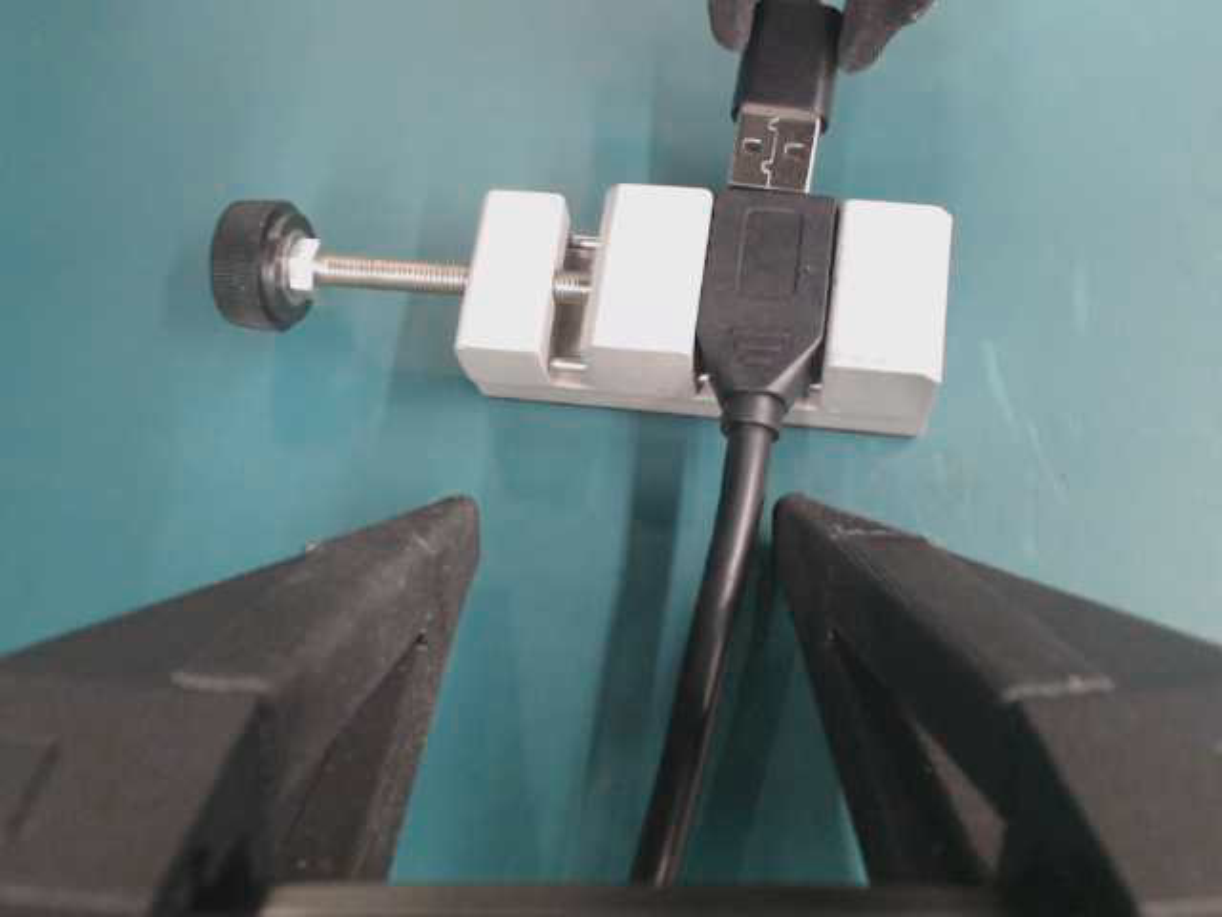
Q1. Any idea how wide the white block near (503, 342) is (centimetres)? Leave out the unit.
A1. 1.1

